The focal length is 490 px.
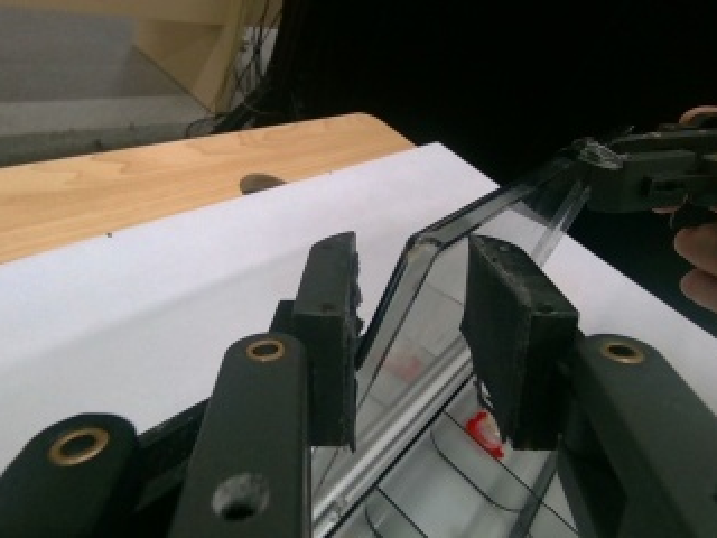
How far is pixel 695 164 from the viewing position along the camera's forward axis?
201 millimetres

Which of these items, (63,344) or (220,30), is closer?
(63,344)

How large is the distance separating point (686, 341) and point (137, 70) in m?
2.007

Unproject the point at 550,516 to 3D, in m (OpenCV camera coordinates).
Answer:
(0.099, 0.128, 0.249)

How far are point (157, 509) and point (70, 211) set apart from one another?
0.309 meters

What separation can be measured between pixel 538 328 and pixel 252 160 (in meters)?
0.395

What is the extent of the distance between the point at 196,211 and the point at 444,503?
0.759 feet

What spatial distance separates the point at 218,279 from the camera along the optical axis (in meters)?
0.289

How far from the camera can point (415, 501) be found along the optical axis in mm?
230

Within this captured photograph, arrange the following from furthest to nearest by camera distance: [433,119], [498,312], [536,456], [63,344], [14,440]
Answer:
[433,119], [536,456], [63,344], [14,440], [498,312]

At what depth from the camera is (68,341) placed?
225mm

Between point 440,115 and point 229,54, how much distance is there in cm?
93.9

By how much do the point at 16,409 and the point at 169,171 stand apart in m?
0.228

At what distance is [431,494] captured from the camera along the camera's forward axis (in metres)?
0.236

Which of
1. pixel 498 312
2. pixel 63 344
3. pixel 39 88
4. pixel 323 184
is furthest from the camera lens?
pixel 39 88

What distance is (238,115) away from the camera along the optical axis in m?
1.488

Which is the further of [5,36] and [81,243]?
[5,36]

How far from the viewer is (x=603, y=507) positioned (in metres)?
0.065

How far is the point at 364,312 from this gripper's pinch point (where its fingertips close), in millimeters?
204

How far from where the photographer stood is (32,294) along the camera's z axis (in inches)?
9.28

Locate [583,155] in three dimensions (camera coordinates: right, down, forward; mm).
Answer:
(92, -46, 197)

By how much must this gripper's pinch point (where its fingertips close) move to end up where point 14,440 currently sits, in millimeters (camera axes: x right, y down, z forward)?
(-144, 64, 76)

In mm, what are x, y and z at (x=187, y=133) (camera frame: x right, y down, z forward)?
(-587, -465, 1670)

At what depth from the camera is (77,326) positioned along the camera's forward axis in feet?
0.764

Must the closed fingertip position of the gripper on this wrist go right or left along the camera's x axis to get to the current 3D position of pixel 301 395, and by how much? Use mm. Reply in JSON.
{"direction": "left", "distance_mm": 18}

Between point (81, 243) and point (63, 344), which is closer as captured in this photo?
point (63, 344)

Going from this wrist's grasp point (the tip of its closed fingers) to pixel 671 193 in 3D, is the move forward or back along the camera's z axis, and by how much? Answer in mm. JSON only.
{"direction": "forward", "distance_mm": 87}
